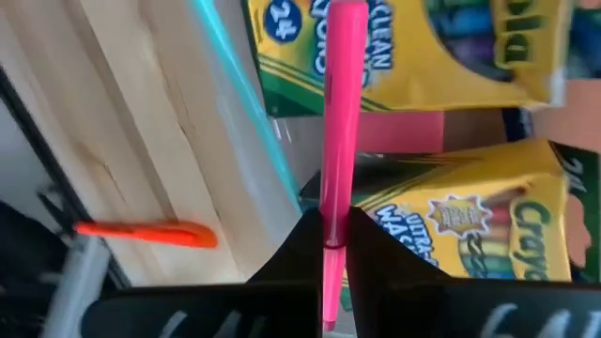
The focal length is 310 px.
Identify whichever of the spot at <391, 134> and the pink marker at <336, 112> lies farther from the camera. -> The spot at <391, 134> is farther.
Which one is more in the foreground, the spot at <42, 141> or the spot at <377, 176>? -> The spot at <377, 176> is in front.
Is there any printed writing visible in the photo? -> Yes, there is
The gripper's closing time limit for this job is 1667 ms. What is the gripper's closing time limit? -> 1667 ms
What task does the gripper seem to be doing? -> Picking up or placing a pen-like stick
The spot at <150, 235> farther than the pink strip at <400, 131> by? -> The spot at <150, 235> sits 9.0 cm further back.
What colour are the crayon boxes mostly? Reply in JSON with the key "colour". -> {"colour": "yellow"}
